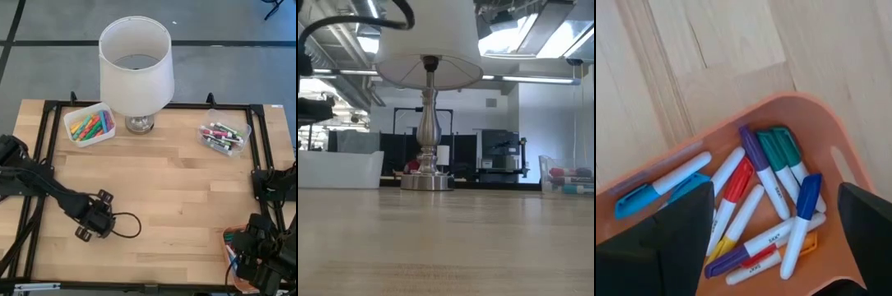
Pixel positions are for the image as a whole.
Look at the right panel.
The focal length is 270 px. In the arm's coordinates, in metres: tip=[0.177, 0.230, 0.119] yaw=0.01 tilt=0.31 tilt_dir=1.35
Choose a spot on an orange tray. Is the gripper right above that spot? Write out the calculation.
Orange tray: at (817, 115)
Spot straight below the gripper: (759, 162)
Error right in the picture ~ 0.033 m
Error up in the picture ~ 0.035 m
Picture right, in the arm's axes = (cos(yaw), sin(yaw)) = (cos(0.01), sin(0.01)) = (1.000, 0.010)
Picture up, in the arm's axes = (-sin(yaw), cos(yaw)) = (-0.010, 1.000)
Move = error right * picture right + error up * picture up = 0.033 * (1.000, 0.010) + 0.035 * (-0.010, 1.000) = (0.033, 0.035) m
Goal = tip + move = (0.177, 0.230) + (0.033, 0.035) = (0.210, 0.265) m
Length of the move = sqrt(0.033**2 + 0.035**2) = 0.048 m
Lined up (within 0.02 m)? 0.048 >= 0.02, so no
